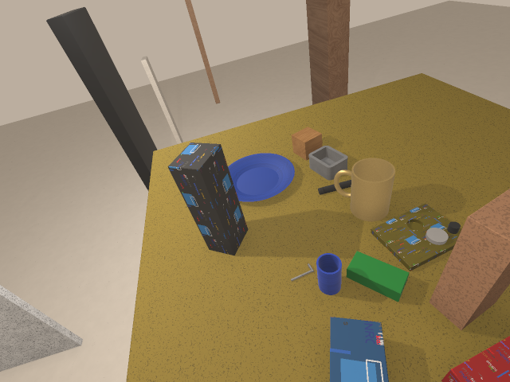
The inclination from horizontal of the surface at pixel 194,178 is 90°.
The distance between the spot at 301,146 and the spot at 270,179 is 5 inches.
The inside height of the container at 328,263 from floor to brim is 2 inches.
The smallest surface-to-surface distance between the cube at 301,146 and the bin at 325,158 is 1 inch.
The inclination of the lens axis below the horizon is 40°.
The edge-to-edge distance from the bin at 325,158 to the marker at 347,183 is 1 inch.
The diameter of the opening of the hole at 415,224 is 1 inch.
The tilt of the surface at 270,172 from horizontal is 2°.
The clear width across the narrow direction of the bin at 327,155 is 2 inches.
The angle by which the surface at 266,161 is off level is 24°.
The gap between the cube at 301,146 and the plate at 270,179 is 2 inches.
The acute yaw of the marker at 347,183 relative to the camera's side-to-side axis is 10°.
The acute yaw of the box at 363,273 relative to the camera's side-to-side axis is 38°.
